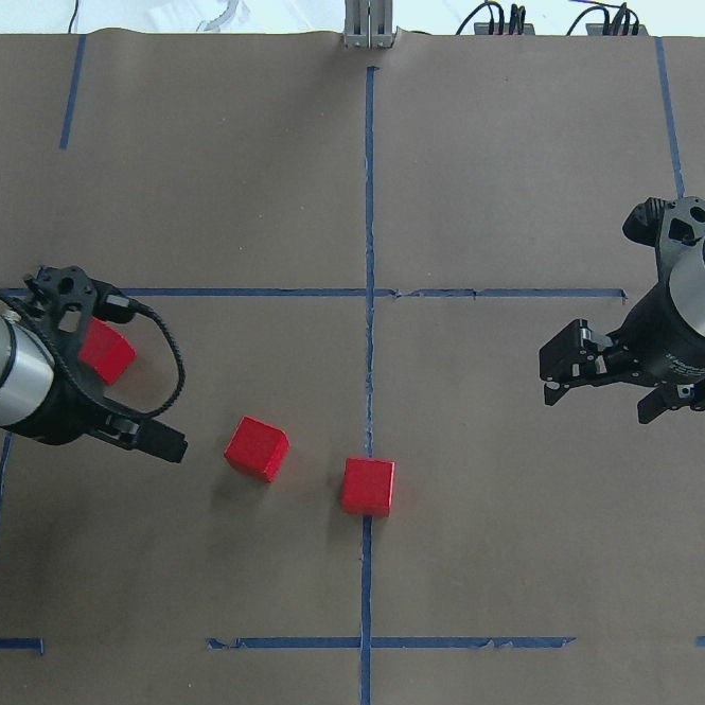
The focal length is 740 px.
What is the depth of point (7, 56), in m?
1.023
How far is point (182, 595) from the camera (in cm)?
77.0
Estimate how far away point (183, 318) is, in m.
0.883
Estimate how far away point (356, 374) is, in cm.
86.0
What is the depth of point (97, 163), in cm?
95.6
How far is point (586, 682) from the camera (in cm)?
74.2
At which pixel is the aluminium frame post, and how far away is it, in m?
(366, 23), 0.992 m
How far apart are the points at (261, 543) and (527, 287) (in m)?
0.433
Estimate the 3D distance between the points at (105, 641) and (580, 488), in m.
0.525
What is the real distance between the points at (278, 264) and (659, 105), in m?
0.558
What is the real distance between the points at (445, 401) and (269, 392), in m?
0.203
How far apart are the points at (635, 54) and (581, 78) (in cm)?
8.8
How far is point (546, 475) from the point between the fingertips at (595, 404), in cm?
17.3
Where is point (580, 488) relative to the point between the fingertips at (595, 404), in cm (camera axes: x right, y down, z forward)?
2.6, 9.7, 14.9
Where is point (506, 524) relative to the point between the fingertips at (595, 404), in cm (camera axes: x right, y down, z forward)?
-5.9, 13.3, 13.0
